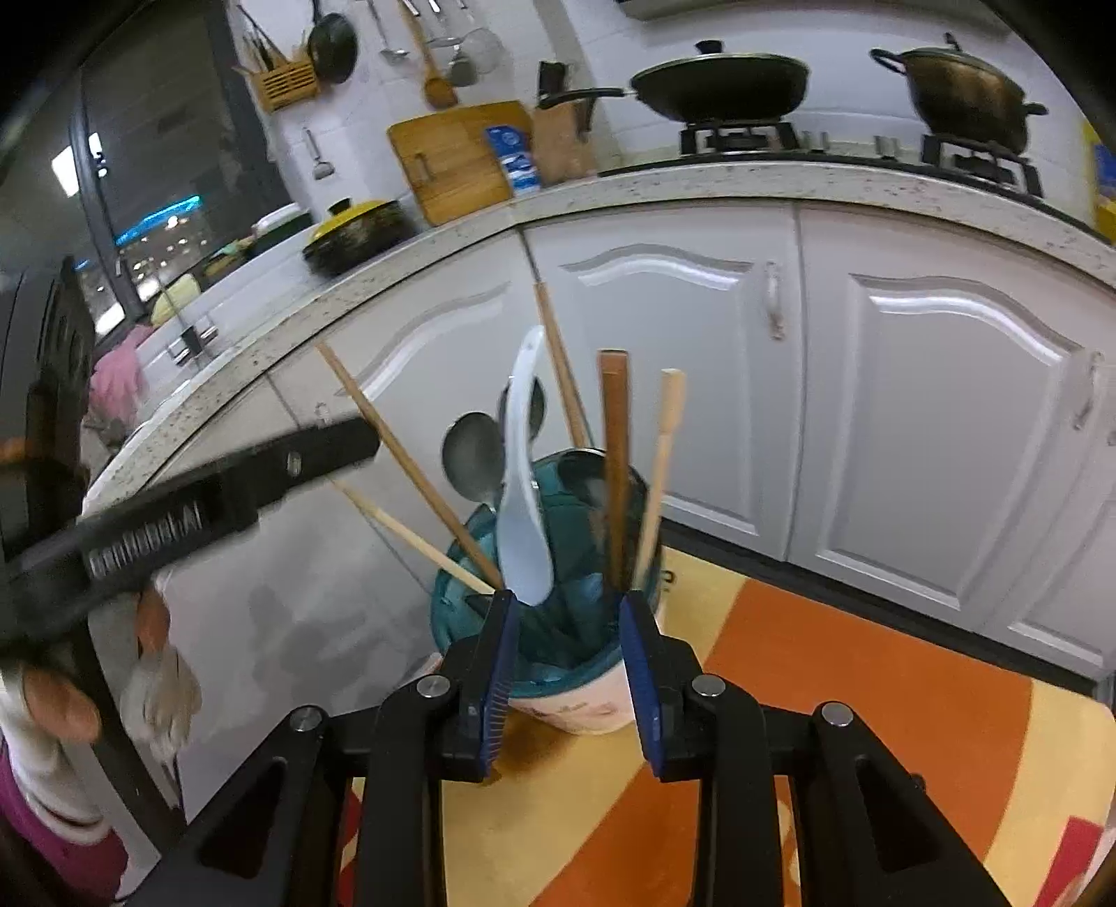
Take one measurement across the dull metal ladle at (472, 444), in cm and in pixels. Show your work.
Physical size ≈ 4.9 cm
Edges: (471, 501), (474, 411)
Size in the image = √((474 - 471)² + (501 - 411)²) = 90 px
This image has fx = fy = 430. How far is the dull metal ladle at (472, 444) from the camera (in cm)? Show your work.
Depth = focal length × physical size / size in the image = 430 × 4.9 / 90 = 23.4 cm
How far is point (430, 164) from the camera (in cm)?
69.4
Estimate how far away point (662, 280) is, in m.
0.544
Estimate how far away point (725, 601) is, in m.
0.289
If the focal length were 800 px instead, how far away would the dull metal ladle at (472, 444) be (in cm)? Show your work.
Depth = focal length × physical size / size in the image = 800 × 4.9 / 90 = 43.6 cm
